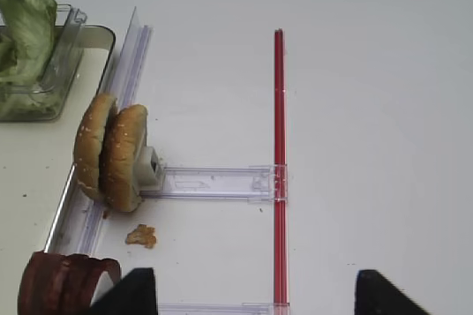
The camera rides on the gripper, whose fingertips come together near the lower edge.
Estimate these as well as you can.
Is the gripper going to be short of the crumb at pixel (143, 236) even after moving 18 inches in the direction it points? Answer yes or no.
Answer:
No.
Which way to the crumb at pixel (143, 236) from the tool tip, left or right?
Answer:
Left.
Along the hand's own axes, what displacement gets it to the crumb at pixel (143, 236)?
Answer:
3.8 inches left; 4.1 inches down; 9.0 inches forward.
